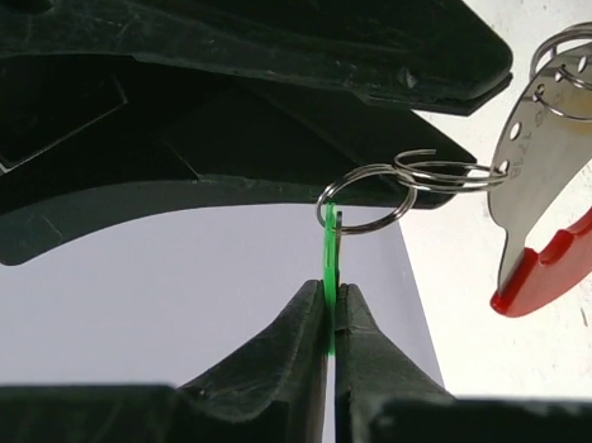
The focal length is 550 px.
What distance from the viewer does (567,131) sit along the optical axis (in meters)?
0.14

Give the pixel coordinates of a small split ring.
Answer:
[366,198]

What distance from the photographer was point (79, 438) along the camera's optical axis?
33mm

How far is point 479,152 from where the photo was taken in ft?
1.38

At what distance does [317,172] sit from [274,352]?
49 millimetres

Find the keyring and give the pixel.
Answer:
(529, 162)

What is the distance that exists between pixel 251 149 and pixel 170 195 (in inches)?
0.91

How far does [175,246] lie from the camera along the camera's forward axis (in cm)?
70.0

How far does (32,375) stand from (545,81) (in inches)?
26.38

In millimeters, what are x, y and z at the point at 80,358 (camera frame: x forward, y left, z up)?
(666, 250, -161)

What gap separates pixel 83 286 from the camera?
2.226 ft

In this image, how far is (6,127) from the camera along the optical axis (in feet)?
0.44

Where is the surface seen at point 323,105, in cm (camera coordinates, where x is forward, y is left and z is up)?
(13.7, -0.7, 2.9)

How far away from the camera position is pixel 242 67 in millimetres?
98

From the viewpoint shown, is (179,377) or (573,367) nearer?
(573,367)

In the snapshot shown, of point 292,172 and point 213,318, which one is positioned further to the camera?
point 213,318

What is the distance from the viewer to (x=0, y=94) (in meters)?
0.13

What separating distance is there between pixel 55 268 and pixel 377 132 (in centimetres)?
62.8
